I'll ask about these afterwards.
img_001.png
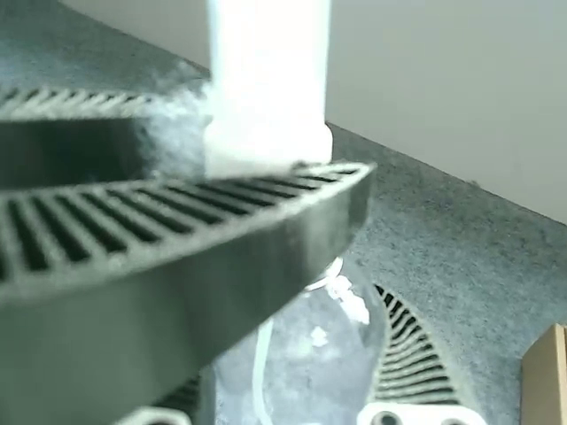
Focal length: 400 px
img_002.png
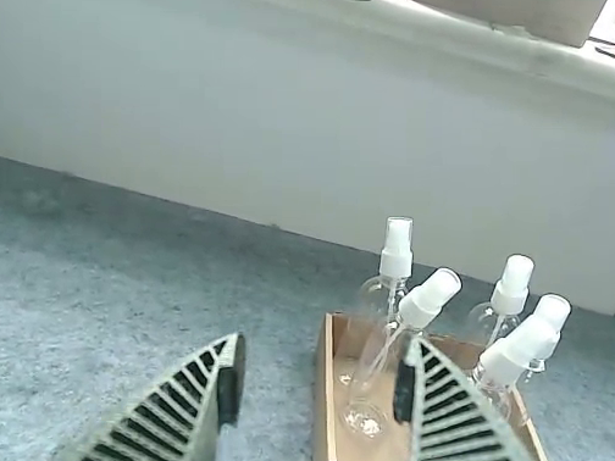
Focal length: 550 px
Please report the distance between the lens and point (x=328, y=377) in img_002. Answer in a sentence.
The camera is separated from point (x=328, y=377) in img_002 by 38.9 cm.

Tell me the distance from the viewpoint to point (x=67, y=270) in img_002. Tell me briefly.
The depth of point (x=67, y=270) in img_002 is 48.5 cm.

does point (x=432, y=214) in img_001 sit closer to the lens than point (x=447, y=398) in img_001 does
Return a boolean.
false

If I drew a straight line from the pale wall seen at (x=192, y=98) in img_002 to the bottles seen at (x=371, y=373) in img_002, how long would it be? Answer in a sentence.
The actual distance between the pale wall seen at (x=192, y=98) in img_002 and the bottles seen at (x=371, y=373) in img_002 is close to 34.3 cm.

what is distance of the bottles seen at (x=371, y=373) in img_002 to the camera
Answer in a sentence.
The bottles seen at (x=371, y=373) in img_002 has a depth from the camera of 42.3 cm.

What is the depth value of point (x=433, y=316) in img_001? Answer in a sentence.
Along the camera's viewing axis, point (x=433, y=316) in img_001 is 28.5 cm out.

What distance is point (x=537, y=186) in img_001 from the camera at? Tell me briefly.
Point (x=537, y=186) in img_001 sits 40.1 cm from the camera.

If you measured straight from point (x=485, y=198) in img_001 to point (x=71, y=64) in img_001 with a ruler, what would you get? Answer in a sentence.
The straight-line distance between point (x=485, y=198) in img_001 and point (x=71, y=64) in img_001 is 50.6 cm.

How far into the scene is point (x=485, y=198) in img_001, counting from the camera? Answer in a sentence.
Seen from the camera, point (x=485, y=198) in img_001 lies at a depth of 41.5 cm.

